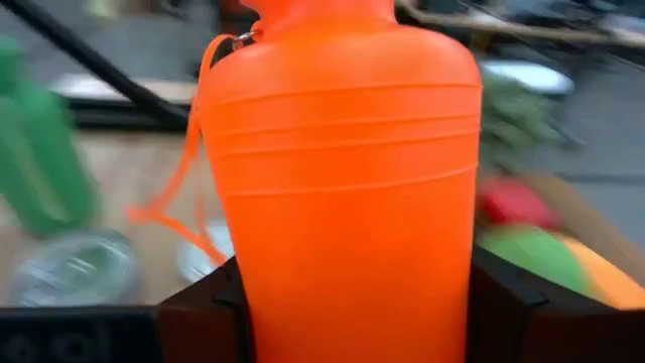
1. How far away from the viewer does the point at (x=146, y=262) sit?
The point at (x=146, y=262) sits about 30.9 centimeters away.
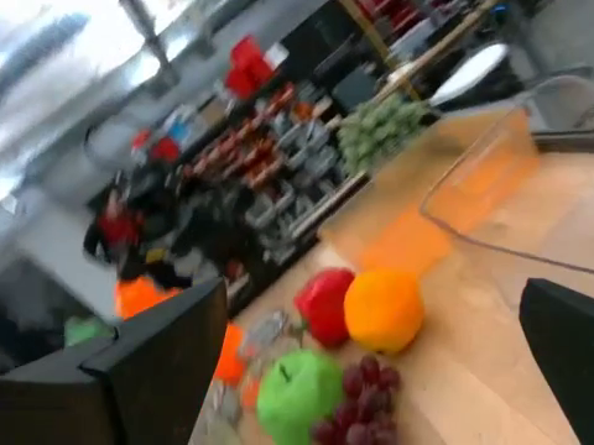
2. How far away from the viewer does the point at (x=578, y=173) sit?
The point at (x=578, y=173) sits about 36.8 centimeters away.
